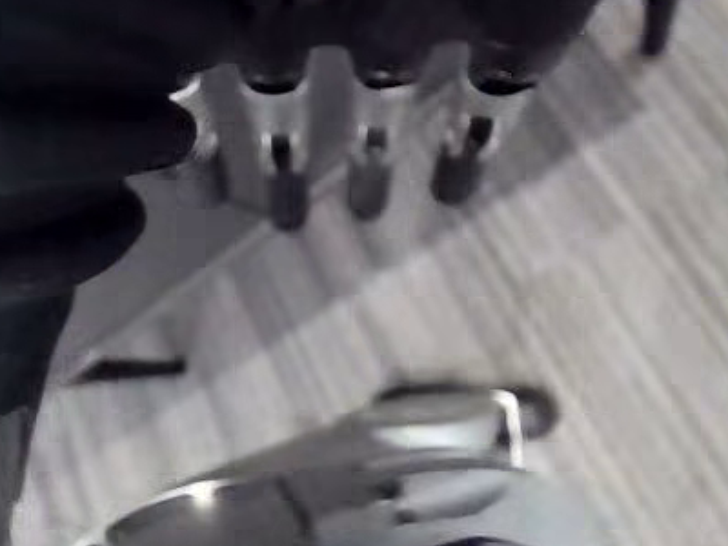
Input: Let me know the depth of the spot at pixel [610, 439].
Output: 0.557 metres
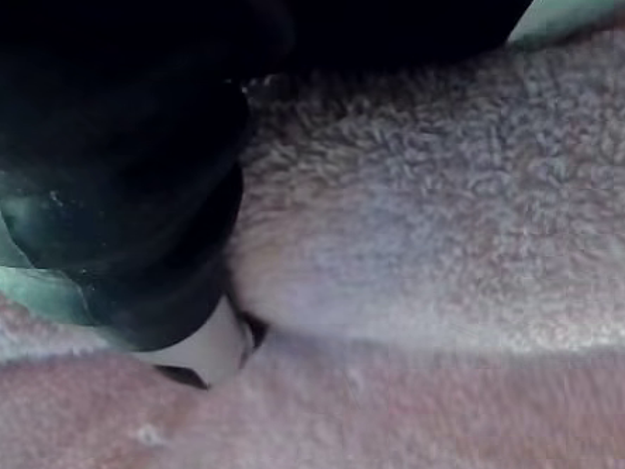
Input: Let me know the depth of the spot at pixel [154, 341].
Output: 0.070 metres
